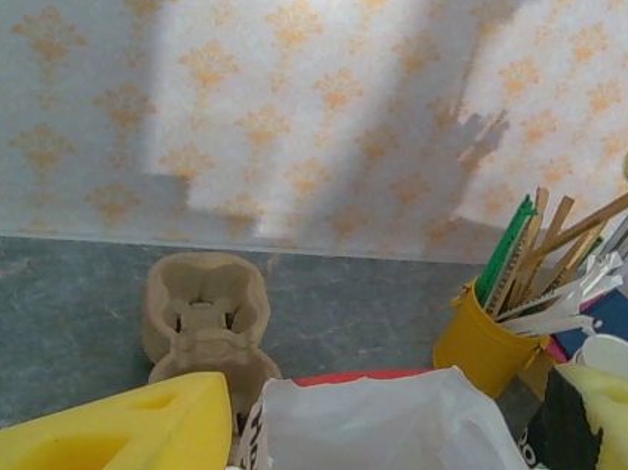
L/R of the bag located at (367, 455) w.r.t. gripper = Left
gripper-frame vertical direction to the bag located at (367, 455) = Down
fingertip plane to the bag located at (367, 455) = 0.187 metres
